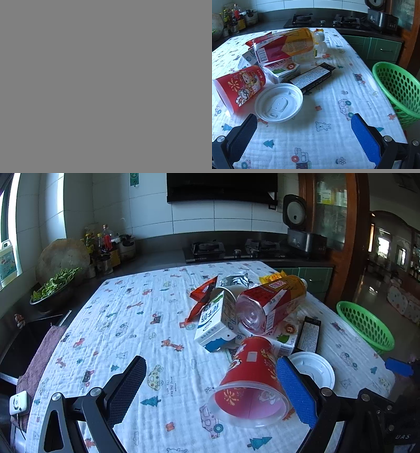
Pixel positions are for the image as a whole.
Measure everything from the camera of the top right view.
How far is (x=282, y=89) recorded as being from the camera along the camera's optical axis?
24.5cm

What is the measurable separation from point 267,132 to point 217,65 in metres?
0.41

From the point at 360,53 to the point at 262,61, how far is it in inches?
34.31

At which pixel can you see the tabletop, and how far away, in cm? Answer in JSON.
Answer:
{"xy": [322, 142], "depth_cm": 17.2}

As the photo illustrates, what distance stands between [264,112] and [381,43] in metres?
1.02

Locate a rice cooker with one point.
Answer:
(379,10)

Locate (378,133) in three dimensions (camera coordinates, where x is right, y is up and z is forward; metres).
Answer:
(0.050, -0.038, 0.076)

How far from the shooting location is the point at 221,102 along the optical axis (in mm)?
203

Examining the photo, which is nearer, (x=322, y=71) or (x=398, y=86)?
(x=322, y=71)

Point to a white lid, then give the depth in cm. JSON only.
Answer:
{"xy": [279, 102], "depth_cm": 21.8}

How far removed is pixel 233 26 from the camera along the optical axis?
0.76 metres

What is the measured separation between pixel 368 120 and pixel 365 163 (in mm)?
86

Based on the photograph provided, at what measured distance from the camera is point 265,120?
0.18 m

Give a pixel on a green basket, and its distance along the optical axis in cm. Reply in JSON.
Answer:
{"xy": [402, 91], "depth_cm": 41.5}

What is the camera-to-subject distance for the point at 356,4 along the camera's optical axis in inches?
42.17

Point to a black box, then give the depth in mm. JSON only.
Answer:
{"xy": [315, 77], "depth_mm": 270}

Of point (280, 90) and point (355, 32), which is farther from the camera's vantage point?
point (355, 32)

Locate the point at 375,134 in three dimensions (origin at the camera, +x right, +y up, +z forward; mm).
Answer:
(47, -38, 76)

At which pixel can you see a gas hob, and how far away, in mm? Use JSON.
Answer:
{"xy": [322, 21], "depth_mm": 850}

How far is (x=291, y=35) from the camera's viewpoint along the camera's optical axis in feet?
0.81

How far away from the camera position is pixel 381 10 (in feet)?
3.09

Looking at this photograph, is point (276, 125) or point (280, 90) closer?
point (276, 125)

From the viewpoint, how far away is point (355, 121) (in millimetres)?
106
